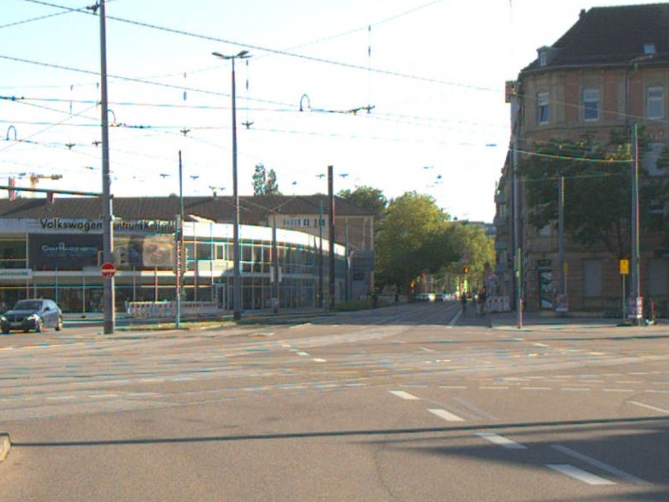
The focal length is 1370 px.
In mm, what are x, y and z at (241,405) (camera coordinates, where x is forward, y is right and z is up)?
(19517, -1322, -2104)

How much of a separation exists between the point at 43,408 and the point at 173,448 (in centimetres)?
509

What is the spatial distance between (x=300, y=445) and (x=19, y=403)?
20.6ft

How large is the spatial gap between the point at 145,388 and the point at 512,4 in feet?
39.3

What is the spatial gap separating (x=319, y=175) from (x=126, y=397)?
29.5m

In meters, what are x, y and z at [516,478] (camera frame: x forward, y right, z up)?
(12.73, 1.66, -1.98)

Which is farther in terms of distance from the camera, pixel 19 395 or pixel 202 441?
pixel 19 395

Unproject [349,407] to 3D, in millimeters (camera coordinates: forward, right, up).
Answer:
(19482, 202, -2109)

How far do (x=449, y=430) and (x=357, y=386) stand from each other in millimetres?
6485

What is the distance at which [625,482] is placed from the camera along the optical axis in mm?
12702

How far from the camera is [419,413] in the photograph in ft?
62.5

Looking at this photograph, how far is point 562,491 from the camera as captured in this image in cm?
1191

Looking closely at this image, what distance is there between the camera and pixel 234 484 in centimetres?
1164

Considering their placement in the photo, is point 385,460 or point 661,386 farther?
point 661,386

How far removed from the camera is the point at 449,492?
11.6 meters

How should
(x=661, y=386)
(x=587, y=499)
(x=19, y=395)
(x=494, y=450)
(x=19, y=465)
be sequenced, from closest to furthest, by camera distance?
(x=587, y=499)
(x=19, y=465)
(x=494, y=450)
(x=19, y=395)
(x=661, y=386)

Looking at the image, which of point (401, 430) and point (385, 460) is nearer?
point (385, 460)

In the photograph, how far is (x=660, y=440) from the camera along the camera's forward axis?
641 inches

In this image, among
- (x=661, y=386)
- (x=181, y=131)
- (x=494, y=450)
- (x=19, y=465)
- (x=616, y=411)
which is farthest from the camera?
(x=181, y=131)

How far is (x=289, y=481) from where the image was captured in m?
12.0

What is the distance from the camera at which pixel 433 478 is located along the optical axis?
41.2ft

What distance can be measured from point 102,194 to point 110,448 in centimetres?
4089

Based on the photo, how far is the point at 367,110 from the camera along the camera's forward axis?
31512mm
